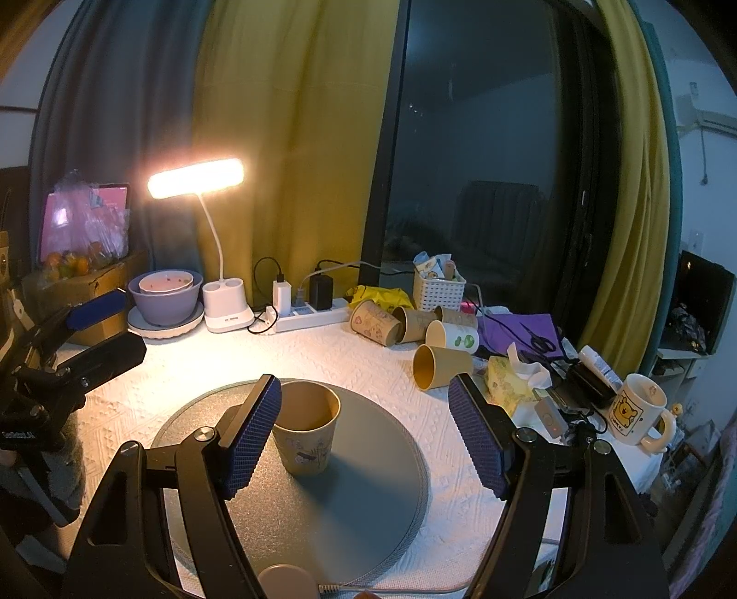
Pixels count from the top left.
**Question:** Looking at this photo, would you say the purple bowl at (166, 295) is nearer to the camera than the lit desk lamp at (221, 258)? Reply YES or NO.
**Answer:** YES.

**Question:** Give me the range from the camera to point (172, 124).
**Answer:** About 31.7cm.

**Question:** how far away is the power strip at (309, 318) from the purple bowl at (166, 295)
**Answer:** About 28.9cm.

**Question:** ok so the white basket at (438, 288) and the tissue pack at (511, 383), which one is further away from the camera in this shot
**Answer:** The white basket.

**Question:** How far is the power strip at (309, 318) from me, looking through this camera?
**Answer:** About 56.7cm.

